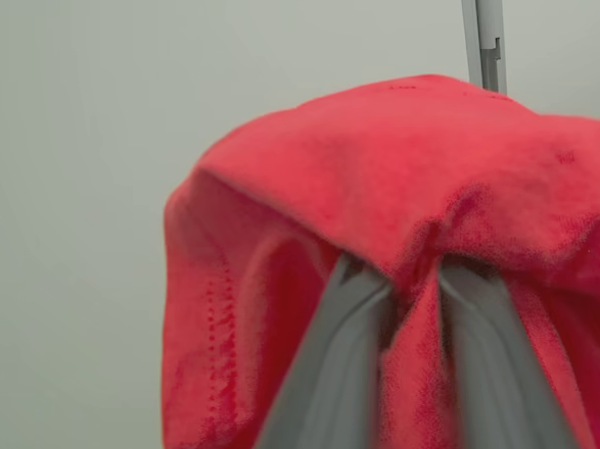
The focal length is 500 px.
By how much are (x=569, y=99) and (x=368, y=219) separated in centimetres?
87.6

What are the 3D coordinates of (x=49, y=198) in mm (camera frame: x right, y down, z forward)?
(-245, -29, 571)

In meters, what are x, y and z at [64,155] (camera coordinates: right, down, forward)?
(-0.229, -0.072, 0.561)

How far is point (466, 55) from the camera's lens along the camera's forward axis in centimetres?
68.6

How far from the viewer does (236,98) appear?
23.48 inches

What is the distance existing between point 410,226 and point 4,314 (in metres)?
0.614

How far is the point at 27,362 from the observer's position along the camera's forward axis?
625 mm

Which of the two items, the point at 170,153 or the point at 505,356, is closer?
the point at 505,356

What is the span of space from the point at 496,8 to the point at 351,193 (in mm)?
722

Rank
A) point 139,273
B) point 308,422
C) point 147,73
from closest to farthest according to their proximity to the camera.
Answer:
1. point 308,422
2. point 147,73
3. point 139,273

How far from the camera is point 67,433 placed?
2.203 ft

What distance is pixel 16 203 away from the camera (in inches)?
22.15

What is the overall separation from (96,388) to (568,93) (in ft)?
2.684

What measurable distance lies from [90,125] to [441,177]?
0.540 metres

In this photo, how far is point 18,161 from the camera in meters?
0.549

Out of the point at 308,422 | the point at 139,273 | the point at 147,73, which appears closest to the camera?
the point at 308,422

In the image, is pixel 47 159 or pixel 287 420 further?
pixel 47 159

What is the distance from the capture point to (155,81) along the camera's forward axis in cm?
56.2

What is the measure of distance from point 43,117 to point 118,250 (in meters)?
0.158

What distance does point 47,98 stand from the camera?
1.761ft

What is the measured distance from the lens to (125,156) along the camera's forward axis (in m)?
0.581

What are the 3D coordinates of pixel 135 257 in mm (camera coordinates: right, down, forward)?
(-177, 35, 623)
